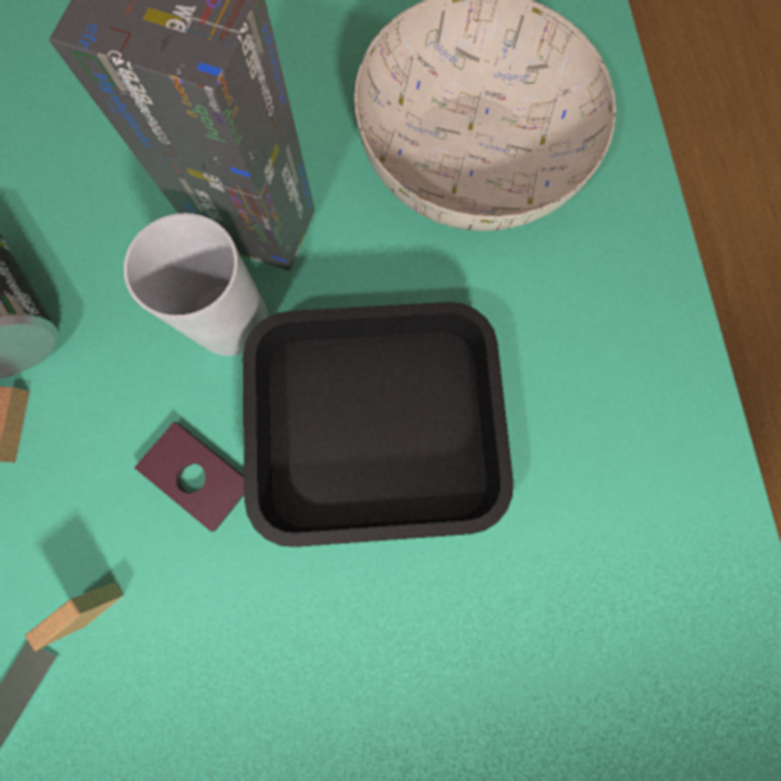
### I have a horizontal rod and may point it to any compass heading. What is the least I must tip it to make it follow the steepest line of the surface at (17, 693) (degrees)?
0 degrees

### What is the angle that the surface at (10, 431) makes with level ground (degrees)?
89 degrees

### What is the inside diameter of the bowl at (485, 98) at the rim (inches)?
7.4 in

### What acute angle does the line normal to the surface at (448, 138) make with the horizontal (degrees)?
90 degrees

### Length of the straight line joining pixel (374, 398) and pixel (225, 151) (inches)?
7.3 in

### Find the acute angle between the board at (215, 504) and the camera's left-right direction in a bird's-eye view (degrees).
37 degrees

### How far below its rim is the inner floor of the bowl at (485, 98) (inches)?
2.2 in

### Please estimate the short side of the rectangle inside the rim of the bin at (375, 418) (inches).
5.4 in

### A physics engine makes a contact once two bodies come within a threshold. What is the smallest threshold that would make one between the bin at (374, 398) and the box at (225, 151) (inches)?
2.1 in

